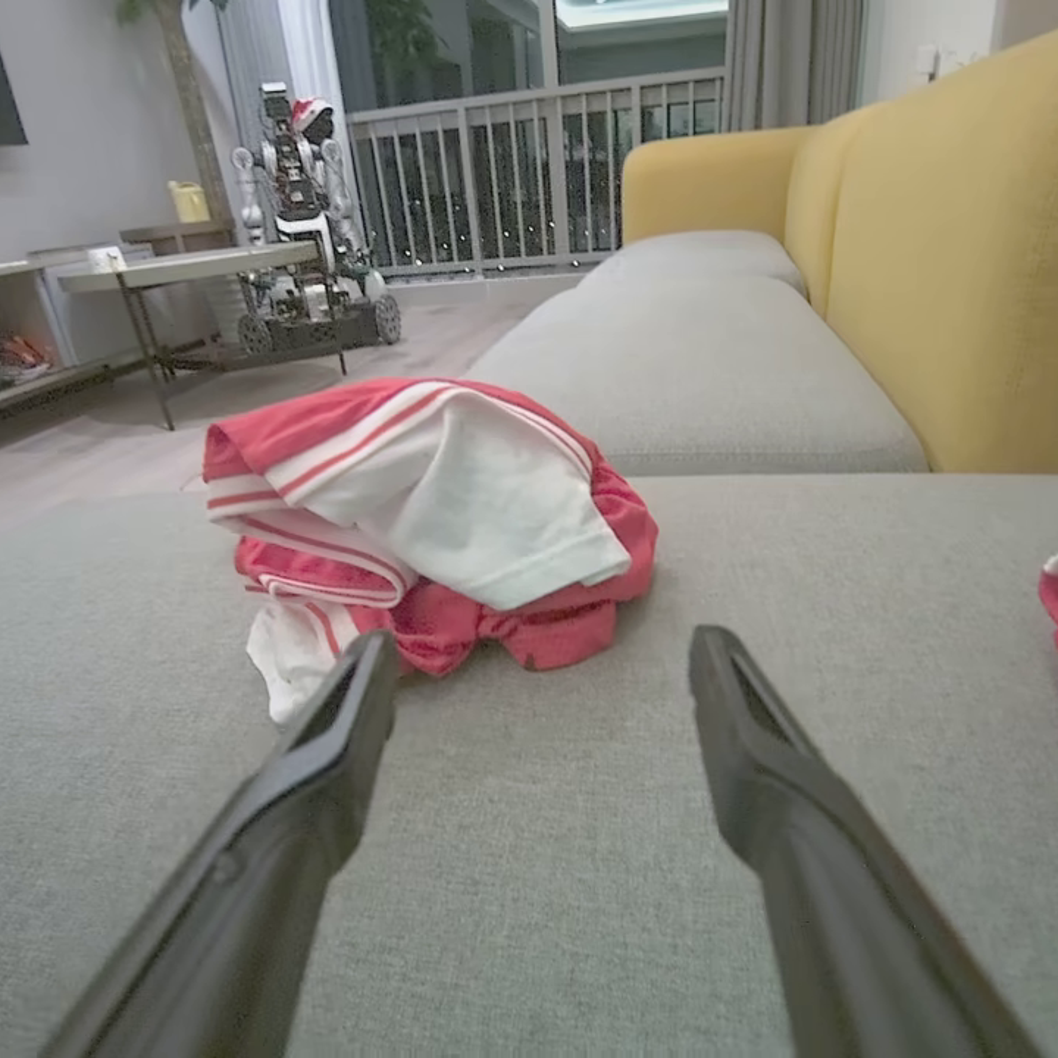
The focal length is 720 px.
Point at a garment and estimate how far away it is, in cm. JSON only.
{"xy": [443, 523], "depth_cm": 29.2}
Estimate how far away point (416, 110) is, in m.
3.82
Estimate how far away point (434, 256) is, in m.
4.19
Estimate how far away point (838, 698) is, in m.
0.28
